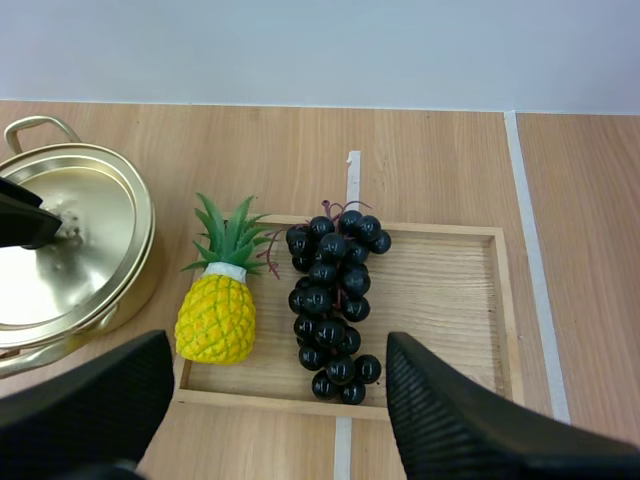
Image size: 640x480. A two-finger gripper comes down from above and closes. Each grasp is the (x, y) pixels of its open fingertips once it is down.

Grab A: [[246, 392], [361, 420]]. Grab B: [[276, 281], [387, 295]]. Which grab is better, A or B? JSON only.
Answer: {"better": "B", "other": "misses"}

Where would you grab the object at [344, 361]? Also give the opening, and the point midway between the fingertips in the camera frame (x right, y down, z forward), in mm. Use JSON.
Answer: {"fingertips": [[291, 277], [378, 297]], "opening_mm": 70, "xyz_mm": [9, 34, 304]}

